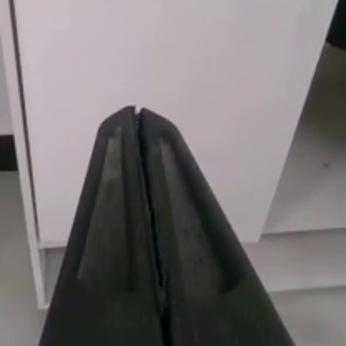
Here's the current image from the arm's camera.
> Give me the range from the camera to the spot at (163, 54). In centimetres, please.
44.1 cm
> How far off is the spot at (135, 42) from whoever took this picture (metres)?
0.430 m
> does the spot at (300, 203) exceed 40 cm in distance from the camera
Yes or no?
yes
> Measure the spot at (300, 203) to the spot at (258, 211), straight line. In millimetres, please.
115 mm
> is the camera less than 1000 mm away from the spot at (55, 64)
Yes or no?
yes
